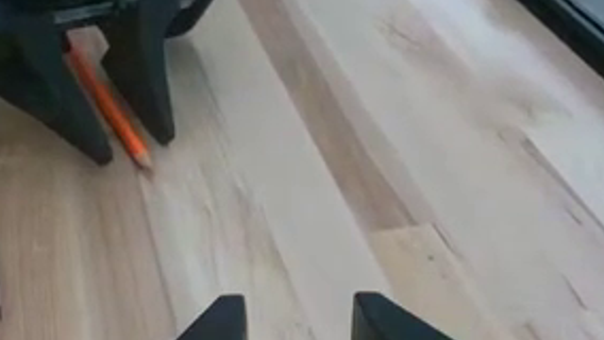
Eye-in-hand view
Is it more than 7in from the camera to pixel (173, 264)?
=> yes
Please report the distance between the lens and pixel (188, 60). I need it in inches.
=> 16.7in
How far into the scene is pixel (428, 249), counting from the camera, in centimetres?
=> 33.8cm
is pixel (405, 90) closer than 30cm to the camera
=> no
